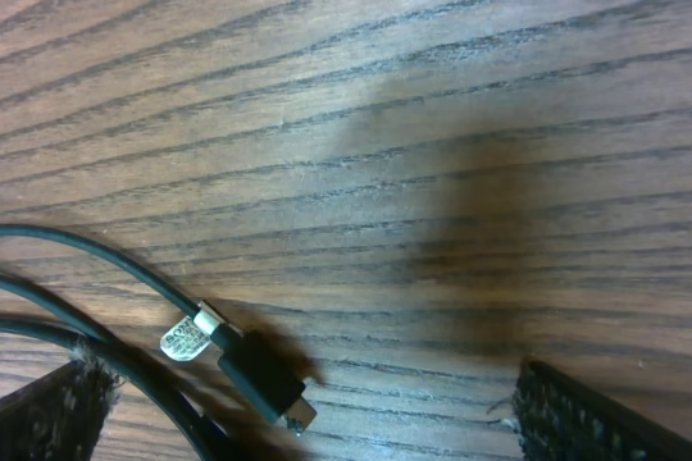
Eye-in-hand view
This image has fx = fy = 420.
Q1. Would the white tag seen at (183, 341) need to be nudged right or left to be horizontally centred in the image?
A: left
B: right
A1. B

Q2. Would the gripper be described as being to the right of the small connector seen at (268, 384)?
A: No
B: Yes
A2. B

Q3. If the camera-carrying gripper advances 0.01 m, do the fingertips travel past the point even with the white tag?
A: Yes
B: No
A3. B

